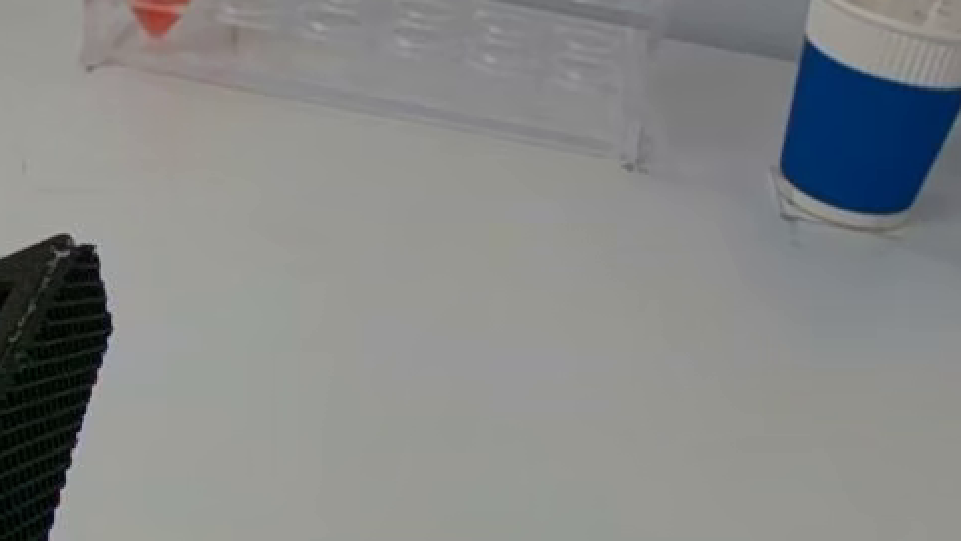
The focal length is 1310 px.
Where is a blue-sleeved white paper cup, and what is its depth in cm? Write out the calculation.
Pixel: (885, 65)
Endpoints: (797, 83), (955, 115)
Apparent size = √((955 - 797)² + (115 - 83)²) = 161 px
True size ≈ 6.2 cm
Distance = focal length × true size / apparent size = 1310 × 6.2 / 161 = 50.4 cm
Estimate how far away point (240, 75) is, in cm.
54.7
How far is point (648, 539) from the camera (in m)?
0.35
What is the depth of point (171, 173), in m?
0.48
